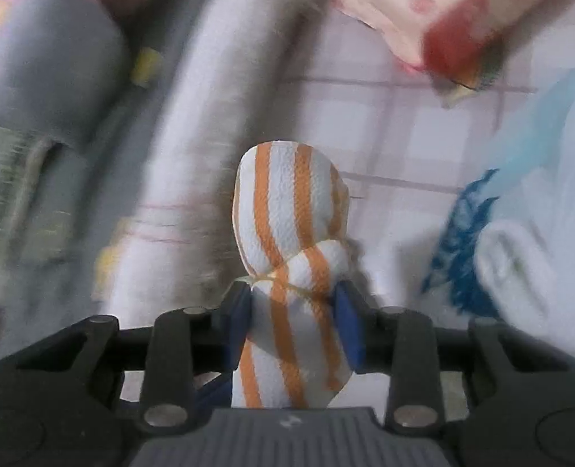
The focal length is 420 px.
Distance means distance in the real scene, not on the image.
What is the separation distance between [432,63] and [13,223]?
0.53 m

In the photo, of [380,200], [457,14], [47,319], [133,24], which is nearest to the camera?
[457,14]

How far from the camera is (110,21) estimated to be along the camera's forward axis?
1.330 feet

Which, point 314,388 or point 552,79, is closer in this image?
point 314,388

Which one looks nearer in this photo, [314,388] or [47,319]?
[314,388]

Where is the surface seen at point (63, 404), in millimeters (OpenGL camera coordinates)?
(-36, -28, -57)

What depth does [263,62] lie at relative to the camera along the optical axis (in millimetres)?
304

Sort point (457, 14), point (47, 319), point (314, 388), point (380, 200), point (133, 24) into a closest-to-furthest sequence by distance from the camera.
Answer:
point (314, 388) < point (457, 14) < point (380, 200) < point (47, 319) < point (133, 24)

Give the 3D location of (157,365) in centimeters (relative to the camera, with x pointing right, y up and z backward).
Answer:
(-2.3, -2.4, -7.2)

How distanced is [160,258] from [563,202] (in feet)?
0.78

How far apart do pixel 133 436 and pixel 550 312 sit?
0.13m

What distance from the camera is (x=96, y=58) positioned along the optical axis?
1.320 feet

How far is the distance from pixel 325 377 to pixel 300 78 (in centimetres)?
25.9

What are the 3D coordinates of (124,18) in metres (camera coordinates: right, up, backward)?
(-0.194, 0.250, -0.428)

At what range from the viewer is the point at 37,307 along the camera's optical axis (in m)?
0.41

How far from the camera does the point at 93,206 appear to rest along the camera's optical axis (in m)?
0.38

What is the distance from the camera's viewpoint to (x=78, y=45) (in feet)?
1.24

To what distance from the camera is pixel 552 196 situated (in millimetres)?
132

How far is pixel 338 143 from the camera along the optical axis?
29.4 cm

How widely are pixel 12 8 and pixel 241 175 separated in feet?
1.33

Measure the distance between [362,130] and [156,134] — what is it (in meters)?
0.18

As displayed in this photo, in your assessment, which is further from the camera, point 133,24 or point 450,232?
point 133,24

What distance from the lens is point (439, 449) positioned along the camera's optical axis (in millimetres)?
53
